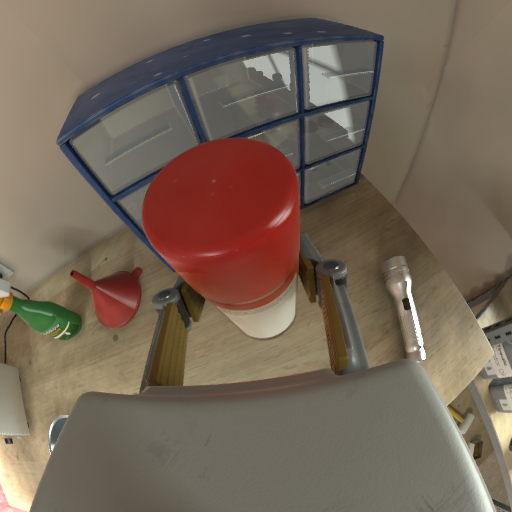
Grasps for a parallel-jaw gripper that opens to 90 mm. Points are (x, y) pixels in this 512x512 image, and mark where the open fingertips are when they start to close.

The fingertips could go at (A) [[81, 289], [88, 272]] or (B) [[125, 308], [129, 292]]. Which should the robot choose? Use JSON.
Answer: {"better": "A", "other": "slips"}

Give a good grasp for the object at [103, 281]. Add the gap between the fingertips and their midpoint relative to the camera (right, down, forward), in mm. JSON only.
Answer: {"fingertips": [[80, 298], [97, 270]], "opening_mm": 55, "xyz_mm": [-265, 45, 324]}

